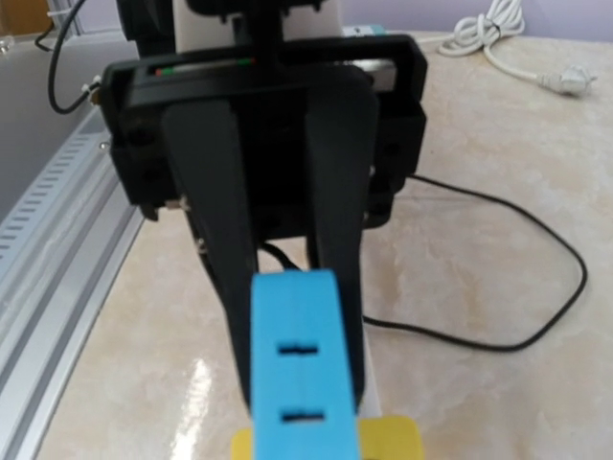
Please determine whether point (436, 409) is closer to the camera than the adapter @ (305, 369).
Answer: no
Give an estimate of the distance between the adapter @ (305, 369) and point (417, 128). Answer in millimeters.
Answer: 97 millimeters
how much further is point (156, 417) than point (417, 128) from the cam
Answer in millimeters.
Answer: 94 millimeters
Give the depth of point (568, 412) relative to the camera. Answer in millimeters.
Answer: 229 millimeters
